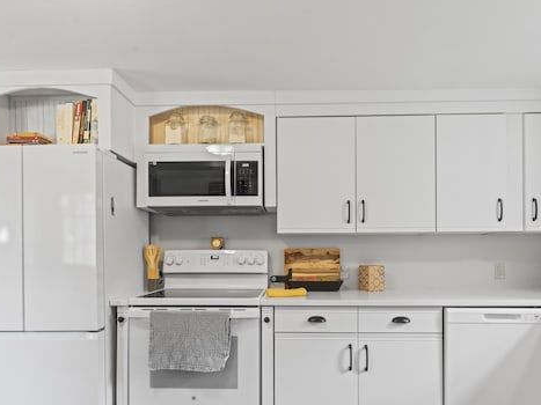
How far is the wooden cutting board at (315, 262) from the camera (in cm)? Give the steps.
Edges: (283, 264), (340, 264)
Physical size: about 38.8 cm
Size in the image = 340 - 283 = 57 px
Focal length: about 460 px
Distance = focal length * physical size / size in the image = 460 * 38.8 / 57 = 313.1 cm
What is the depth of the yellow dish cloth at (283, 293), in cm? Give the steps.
Edges: (265, 292), (307, 292)
Physical size: about 24.5 cm
Size in the image = 307 - 265 = 42 px
Distance = focal length * physical size / size in the image = 460 * 24.5 / 42 = 268.3 cm
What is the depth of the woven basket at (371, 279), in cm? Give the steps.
Edges: (371, 264), (371, 292)
Physical size: about 18.5 cm
Size in the image = 292 - 264 = 28 px
Distance = focal length * physical size / size in the image = 460 * 18.5 / 28 = 303.9 cm
